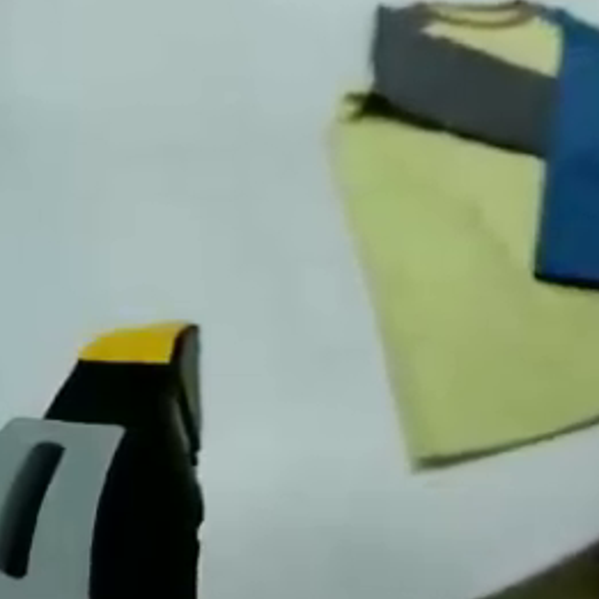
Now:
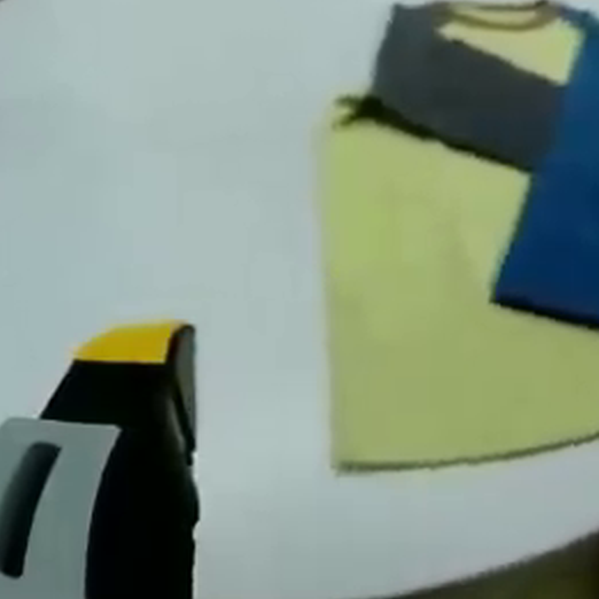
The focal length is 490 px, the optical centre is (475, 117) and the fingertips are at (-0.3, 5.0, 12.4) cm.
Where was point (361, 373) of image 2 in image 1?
[420, 357]
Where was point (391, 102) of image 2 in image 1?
[395, 98]
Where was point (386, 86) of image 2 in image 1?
[387, 83]
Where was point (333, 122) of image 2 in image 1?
[342, 118]
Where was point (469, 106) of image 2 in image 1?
[471, 99]
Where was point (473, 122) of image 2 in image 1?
[479, 114]
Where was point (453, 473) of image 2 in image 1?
[514, 454]
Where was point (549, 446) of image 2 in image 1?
out of view
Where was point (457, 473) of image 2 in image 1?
[518, 454]
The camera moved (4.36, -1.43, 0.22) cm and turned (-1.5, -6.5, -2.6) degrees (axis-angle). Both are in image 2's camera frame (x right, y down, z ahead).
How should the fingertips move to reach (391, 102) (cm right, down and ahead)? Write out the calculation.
Same point in image 1: (395, 98)
Lens distortion: small
With the camera's turn undone = (395, 98) rotated by (1.5, 6.5, 2.6) degrees = (452, 83)
Disparity in x = 452 - 391 = 61 px
Pixels from centre = 452 - 475 = -23 px
Depth = (focal length * move right - pixels from centre * move ahead) / disparity = (490 * 4.36 - (-23) * 0.22) / 61 = (2136.4 - (-5.06)) / 61 = 2141.46 / 61 = 35.1 cm
Right of the camera ~ -6.2 cm
Down from the camera ~ -1.1 cm
From the fingertips = (right, down, depth) - fingertips = (-6.2, -1.1, 35.1) - (-0.3, 5.0, 12.4) = (-5.9, -6.1, 22.7) cm
Between the fingers? no
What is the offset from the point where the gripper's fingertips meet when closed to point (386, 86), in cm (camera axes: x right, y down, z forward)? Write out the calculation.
Same point in image 1: (387, 83)
Lens distortion: small
With the camera's turn undone = (387, 83) rotated by (1.5, 6.5, 2.6) degrees = (445, 68)
Disparity in x = 445 - 386 = 59 px
Pixels from centre = 445 - 475 = -30 px
Depth = (focal length * move right - pixels from centre * move ahead) / disparity = (490 * 4.36 - (-30) * 0.22) / 59 = (2136.4 - (-6.6)) / 59 = 2143 / 59 = 36.3 cm
Right of the camera = (x - centre x) * depth / focal length = (386 - 475) * 36.3 / 490 = -6.6 cm
Down from the camera = (y - centre y) * depth / focal length = (86 - 117) * 36.3 / 490 = -2.3 cm
From the fingertips = (right, down, depth) - fingertips = (-6.6, -2.3, 36.3) - (-0.3, 5.0, 12.4) = (-6.3, -7.3, 23.9) cm
Between the fingers? no
